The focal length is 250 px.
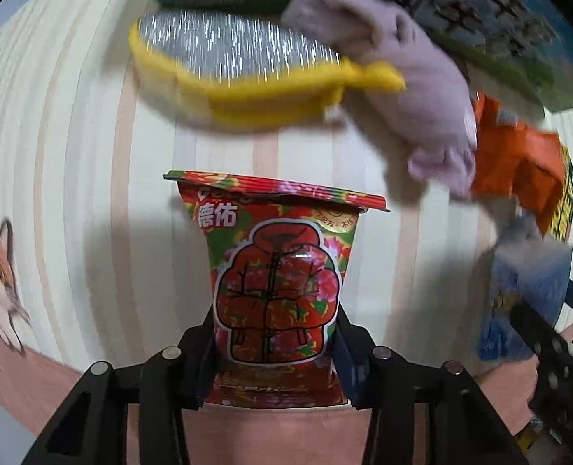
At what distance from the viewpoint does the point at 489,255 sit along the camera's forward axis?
5.79 inches

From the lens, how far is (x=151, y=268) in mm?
137

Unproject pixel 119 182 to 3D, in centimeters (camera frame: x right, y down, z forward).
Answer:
(-10.2, -3.1, 12.9)

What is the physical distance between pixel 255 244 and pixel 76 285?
0.478ft

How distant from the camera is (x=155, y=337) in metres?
0.140

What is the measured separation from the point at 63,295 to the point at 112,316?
0.154ft

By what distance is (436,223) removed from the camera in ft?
0.464

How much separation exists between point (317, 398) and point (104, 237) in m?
0.149

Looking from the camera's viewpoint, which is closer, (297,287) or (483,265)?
(297,287)

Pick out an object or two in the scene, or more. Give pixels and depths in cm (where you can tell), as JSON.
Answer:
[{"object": "red flowered packet", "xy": [277, 283], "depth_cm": 8.2}, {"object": "lilac plush cloth", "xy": [412, 86]}, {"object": "striped table", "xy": [66, 144], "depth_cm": 12.1}]

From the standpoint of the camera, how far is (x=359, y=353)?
0.243ft

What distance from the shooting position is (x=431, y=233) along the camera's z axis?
5.60 inches

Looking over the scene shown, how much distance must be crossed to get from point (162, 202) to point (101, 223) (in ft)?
0.155

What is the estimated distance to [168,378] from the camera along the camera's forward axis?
0.192ft

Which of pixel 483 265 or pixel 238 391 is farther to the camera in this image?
pixel 483 265

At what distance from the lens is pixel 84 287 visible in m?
0.130

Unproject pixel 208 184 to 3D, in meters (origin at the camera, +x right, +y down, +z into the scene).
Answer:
(-0.026, -0.016, 0.081)

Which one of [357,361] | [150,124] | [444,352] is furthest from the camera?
[444,352]
